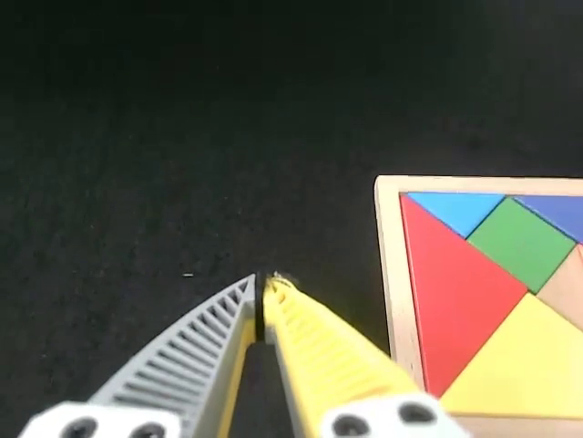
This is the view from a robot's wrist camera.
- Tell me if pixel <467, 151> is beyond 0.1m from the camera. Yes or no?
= Yes
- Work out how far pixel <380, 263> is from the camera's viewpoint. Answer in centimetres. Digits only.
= 19.1
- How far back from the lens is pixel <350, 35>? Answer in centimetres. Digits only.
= 26.7
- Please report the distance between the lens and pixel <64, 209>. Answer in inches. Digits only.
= 8.4
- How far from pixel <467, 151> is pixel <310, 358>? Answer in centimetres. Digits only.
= 16.7
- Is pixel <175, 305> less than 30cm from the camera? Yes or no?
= Yes
